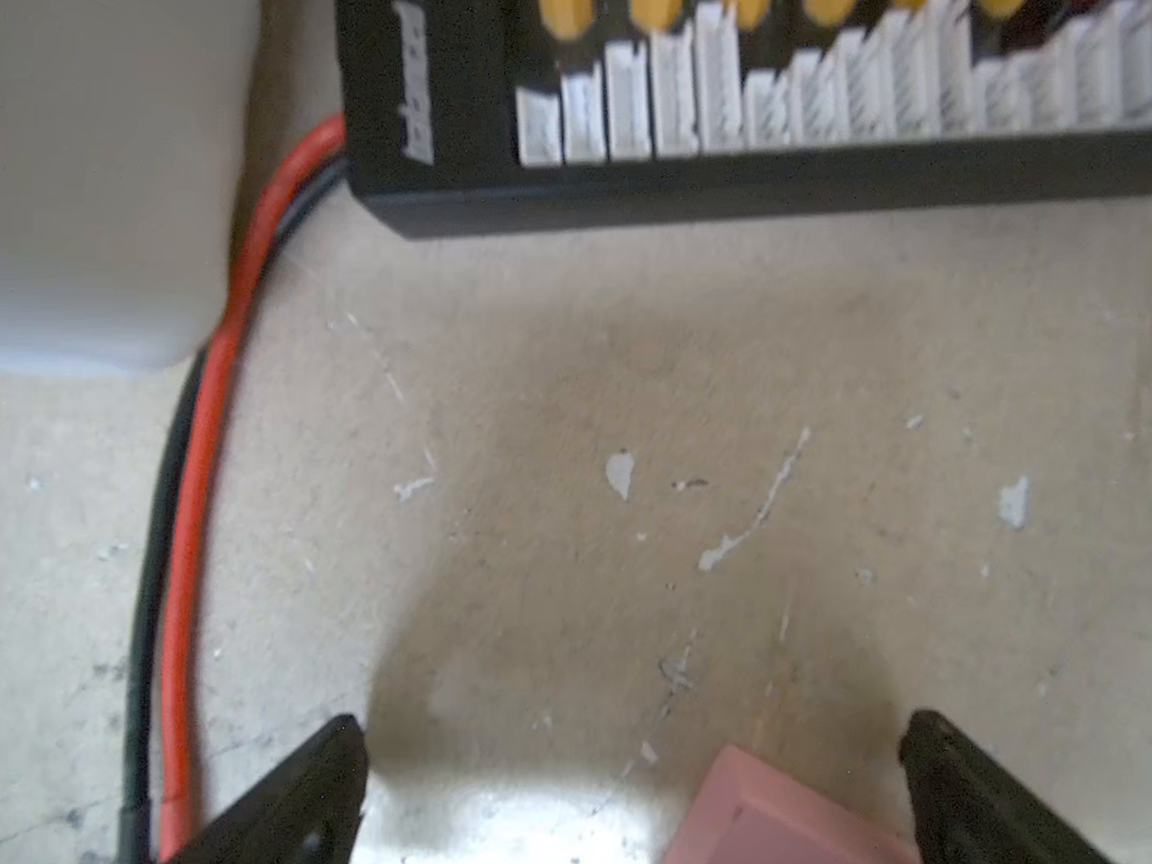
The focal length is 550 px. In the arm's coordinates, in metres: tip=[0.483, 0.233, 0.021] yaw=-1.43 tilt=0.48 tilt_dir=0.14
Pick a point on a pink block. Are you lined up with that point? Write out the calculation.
Pink block: at (773, 857)
Spot straight below the gripper: (625, 732)
Offset right in the image ~ 0.023 m
Offset up in the image ~ -0.011 m
Image right, in the arm's axes = (cos(yaw), sin(yaw)) = (cos(-1.43), sin(-1.43)) = (0.140, -0.990)
Image up, in the arm's axes = (-sin(yaw), cos(yaw)) = (0.990, 0.140)
Move = offset right * image right + offset up * image up = 0.023 * (0.140, -0.990) + (-0.011) * (0.990, 0.140) = (-0.008, -0.024) m
New position = tip + move = (0.483, 0.233) + (-0.008, -0.024) = (0.475, 0.209) m
Distance to move = sqrt((-0.008)**2 + (-0.024)**2) = 0.025 m
Lined up (within 0.02 m)? 0.025 >= 0.02, so no
